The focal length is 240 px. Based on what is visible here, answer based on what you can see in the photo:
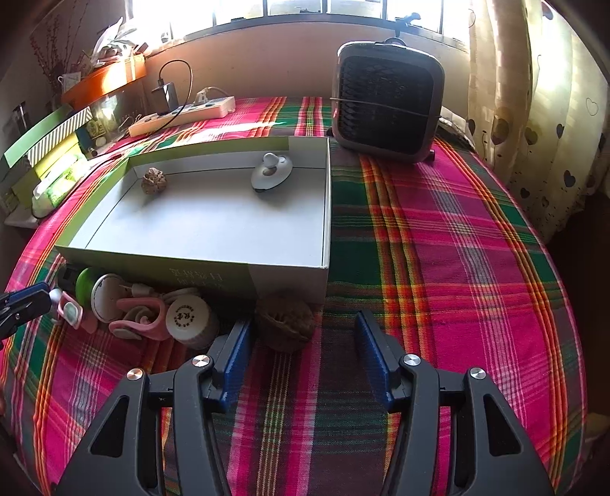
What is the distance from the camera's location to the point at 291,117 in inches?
13.32

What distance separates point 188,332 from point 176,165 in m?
0.202

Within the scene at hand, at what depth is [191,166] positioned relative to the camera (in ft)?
0.732

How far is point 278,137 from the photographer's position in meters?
0.199

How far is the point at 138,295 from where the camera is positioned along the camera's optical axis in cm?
11.8

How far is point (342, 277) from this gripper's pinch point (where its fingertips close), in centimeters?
3.6

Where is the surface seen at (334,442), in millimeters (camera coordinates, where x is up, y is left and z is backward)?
(-89, -15, -85)

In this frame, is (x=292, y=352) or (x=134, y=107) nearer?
(x=292, y=352)

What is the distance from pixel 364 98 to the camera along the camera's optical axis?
191 millimetres

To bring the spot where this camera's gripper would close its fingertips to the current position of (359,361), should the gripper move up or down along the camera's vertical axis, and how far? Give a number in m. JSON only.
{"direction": "down", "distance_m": 0.018}

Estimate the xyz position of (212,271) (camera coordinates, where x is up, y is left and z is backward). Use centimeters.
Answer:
(-0.8, 4.5, -11.2)

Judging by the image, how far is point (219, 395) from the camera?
6.4 cm

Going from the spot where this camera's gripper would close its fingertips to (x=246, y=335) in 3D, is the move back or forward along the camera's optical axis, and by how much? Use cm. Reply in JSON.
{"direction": "back", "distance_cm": 2.9}

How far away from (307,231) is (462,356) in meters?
0.134

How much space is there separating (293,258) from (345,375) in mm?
79

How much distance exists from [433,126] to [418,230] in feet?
0.389

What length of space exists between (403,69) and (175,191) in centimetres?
25.4

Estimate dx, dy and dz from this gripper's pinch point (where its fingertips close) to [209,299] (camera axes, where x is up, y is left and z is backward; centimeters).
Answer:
(1.0, 5.9, -0.4)

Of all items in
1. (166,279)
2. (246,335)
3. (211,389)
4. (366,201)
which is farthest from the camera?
(366,201)

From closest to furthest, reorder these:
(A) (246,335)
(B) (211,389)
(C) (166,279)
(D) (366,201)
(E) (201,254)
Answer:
(B) (211,389) → (A) (246,335) → (C) (166,279) → (E) (201,254) → (D) (366,201)

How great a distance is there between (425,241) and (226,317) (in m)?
0.149

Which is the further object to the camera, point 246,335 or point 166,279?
point 166,279

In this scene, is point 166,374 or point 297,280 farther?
point 297,280

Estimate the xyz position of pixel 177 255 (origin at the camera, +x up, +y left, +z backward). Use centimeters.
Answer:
(0.0, 9.3, -15.6)

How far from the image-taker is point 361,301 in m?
0.133

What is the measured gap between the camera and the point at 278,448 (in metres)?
0.084

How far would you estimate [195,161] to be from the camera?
0.718ft
